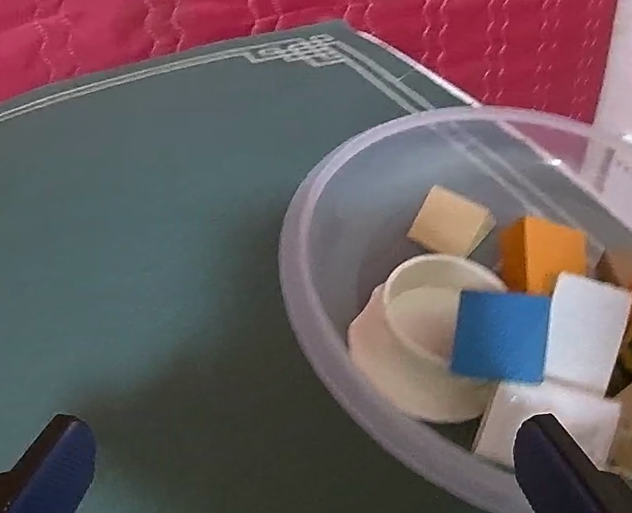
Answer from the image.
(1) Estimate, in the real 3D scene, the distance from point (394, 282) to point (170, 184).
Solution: 16 centimetres.
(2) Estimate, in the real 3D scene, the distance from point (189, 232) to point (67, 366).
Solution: 9 centimetres.
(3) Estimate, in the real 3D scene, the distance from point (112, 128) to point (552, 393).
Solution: 32 centimetres.
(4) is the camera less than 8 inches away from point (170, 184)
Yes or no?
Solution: No.
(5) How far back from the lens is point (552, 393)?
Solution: 14 centimetres.
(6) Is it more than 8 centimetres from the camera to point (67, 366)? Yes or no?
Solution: Yes.
